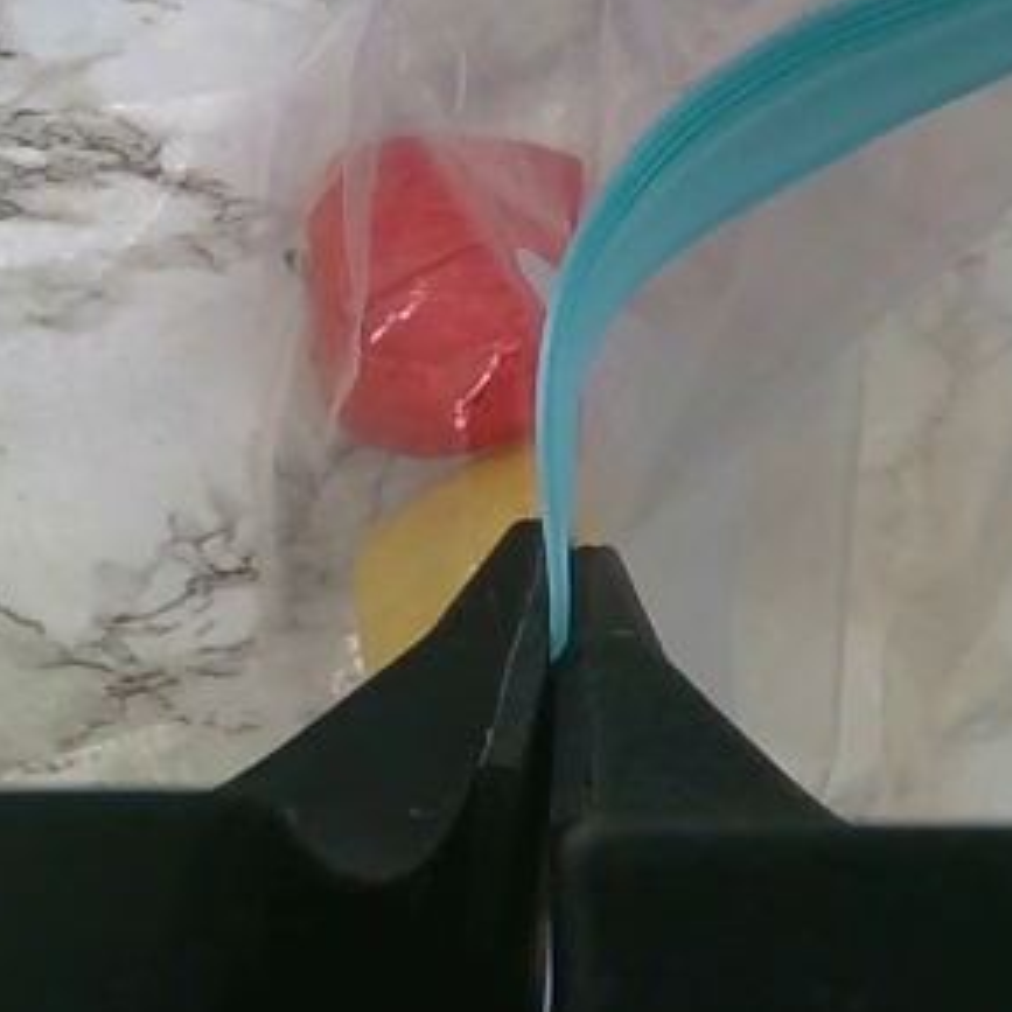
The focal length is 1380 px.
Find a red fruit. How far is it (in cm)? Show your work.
Pixel: (421, 222)
Opposite edges: (446, 138), (446, 453)
Apparent span = 453 - 138 = 315 px
Actual span ≈ 6.5 cm
Distance from the camera = focal length * actual span / apparent span = 1380 * 6.5 / 315 = 28.5 cm
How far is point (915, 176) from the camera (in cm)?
32.6
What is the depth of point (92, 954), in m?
0.03
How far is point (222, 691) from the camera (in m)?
0.31
